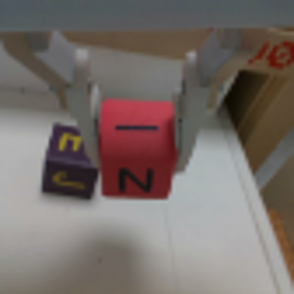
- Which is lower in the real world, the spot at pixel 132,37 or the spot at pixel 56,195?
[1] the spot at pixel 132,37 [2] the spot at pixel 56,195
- [2] the spot at pixel 56,195
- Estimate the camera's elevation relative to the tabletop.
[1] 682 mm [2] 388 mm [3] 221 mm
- [3] 221 mm
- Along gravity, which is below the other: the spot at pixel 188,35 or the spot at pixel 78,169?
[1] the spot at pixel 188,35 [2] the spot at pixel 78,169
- [2] the spot at pixel 78,169
